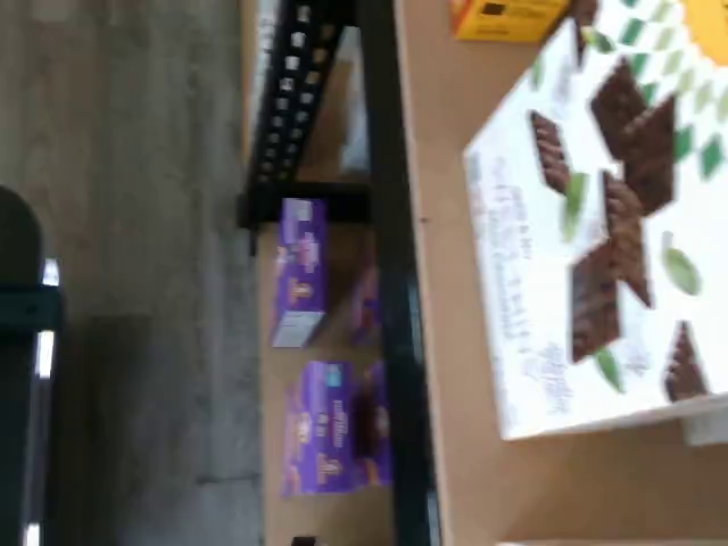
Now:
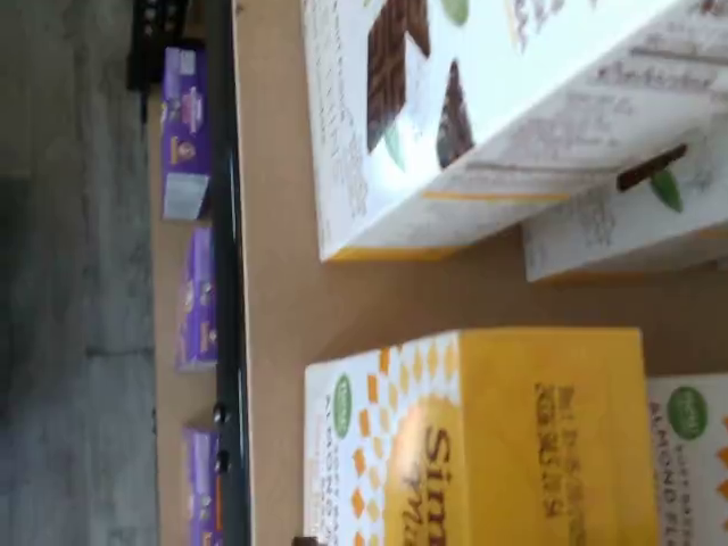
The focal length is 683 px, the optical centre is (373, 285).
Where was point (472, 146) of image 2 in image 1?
[708, 393]
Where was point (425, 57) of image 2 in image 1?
[646, 307]
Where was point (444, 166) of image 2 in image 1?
[673, 400]
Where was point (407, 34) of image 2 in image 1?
[621, 282]
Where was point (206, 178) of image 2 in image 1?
[322, 313]
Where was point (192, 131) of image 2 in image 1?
[308, 271]
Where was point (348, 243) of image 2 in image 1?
[542, 432]
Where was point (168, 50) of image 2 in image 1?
[286, 200]
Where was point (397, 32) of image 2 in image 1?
[608, 276]
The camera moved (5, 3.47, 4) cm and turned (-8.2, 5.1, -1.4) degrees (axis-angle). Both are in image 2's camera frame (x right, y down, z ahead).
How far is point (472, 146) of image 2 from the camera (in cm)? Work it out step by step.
In image 1: (708, 393)
Lens distortion: small
With the camera's turn undone = (708, 393) rotated by (8.2, -5.1, 1.4) degrees = (630, 299)
Disparity in x = 630 − 472 = 158 px
Pixels from centre = 630 − 373 = 257 px
Depth = (focal length × move right − pixels from centre × move ahead) ÷ disparity = (683 × 5 − 257 × 4) ÷ 158 = (3415 − 1028) ÷ 158 = 2387 ÷ 158 = 15.1 cm
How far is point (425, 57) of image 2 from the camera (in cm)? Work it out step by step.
In image 1: (646, 307)
Lens distortion: small
With the camera's turn undone = (646, 307) rotated by (8.2, -5.1, 1.4) degrees = (579, 215)
Disparity in y = 215 − 57 = 158 px
Pixels from centre = 215 − 285 = -70 px
Depth = (focal length × move down − pixels from centre × move ahead) ÷ disparity = (683 × 3.47 − (-70) × 4) ÷ 158 = (2370.01 − (-280)) ÷ 158 = 2650.01 ÷ 158 = 16.8 cm
